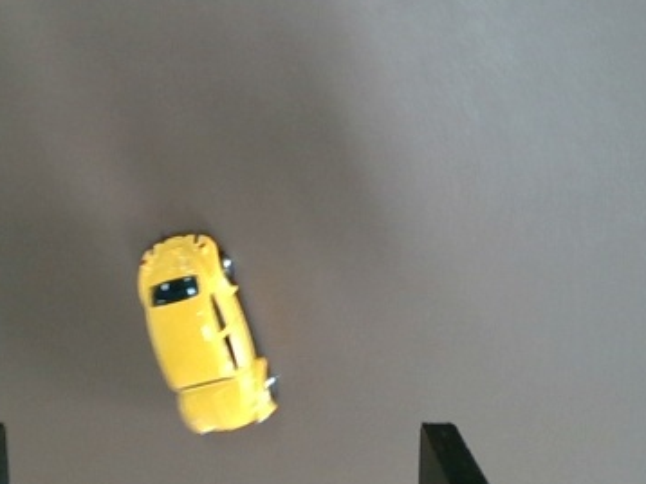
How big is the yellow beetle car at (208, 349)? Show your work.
Actual size ≈ 10.2 cm
Edge pixels: (168, 240), (237, 428)
Size in pixels = √((237 − 168)² + (428 − 240)²) = 200 px
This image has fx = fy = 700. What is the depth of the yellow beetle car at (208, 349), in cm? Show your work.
Depth = focal length × actual size ÷ size in pixels = 700 × 10.2 ÷ 200 = 35.7 cm
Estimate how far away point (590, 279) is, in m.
0.340
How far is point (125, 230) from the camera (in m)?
0.370
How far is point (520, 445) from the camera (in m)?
0.362
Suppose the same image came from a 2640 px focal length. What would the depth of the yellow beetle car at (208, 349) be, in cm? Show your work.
Depth = focal length × actual size ÷ size in pixels = 2640 × 10.2 ÷ 200 = 134.6 cm
